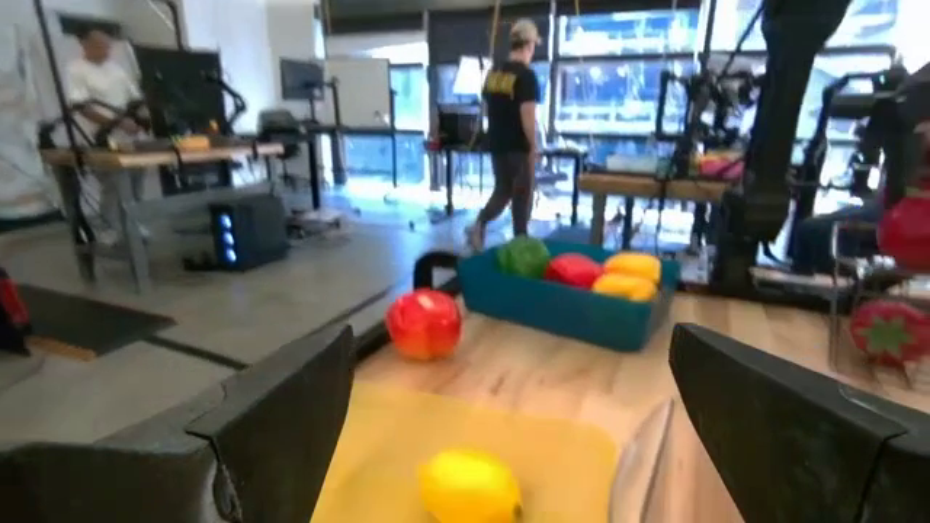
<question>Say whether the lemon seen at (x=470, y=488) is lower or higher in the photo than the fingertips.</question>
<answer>The lemon seen at (x=470, y=488) is lower in the photo.</answer>
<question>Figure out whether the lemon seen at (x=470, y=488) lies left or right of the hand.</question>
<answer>The answer is left.</answer>
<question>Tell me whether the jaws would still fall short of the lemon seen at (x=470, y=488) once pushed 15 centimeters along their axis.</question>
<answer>No</answer>
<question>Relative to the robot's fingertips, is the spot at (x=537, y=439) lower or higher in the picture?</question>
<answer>In the picture, the spot at (x=537, y=439) appears lower than the robot's fingertips.</answer>
